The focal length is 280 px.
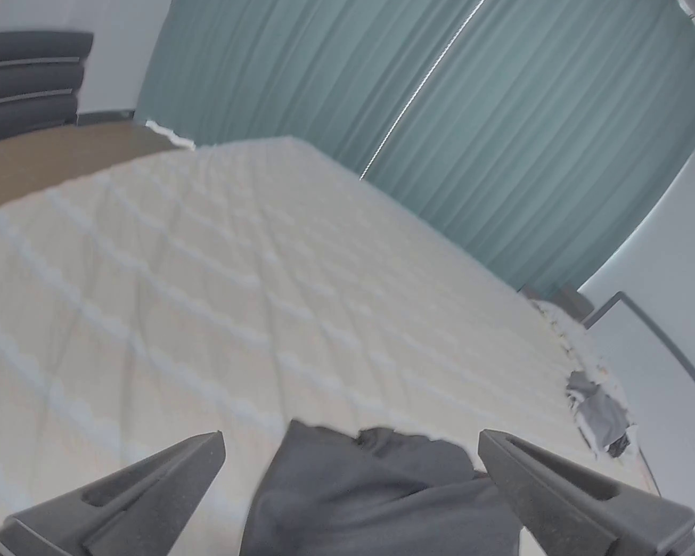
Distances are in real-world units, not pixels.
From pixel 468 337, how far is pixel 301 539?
536 mm

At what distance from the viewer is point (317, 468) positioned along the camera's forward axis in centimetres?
18.6

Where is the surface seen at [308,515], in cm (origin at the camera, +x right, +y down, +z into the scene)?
(-2.8, 16.7, 15.4)

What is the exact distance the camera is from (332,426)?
0.244 metres

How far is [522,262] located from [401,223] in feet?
3.809

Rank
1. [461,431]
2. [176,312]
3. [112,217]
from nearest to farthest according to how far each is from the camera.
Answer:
[176,312] → [112,217] → [461,431]

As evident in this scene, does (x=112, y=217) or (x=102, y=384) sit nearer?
(x=102, y=384)

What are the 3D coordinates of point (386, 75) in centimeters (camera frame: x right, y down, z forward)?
(20.8, -109.3, 130.5)

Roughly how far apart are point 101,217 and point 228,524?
0.344 m

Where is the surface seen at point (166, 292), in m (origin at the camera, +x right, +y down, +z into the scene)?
(-0.184, 0.012, 0.251)

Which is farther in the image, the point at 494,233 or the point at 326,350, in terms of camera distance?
the point at 494,233

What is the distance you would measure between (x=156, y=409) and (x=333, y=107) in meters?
1.649

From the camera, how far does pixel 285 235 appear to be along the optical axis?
0.472 meters

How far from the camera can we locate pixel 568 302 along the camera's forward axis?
5.170 ft

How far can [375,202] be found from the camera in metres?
1.050

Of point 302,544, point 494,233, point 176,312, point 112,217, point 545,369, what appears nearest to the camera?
point 302,544

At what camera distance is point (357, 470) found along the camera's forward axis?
0.649 ft

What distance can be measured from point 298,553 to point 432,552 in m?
0.126

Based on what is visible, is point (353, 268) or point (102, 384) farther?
point (353, 268)

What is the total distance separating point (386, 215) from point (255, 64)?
4.202 ft

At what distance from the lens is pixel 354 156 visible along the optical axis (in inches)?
60.85

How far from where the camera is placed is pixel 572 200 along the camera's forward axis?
140.7cm

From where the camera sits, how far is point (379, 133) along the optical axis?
146.1 cm
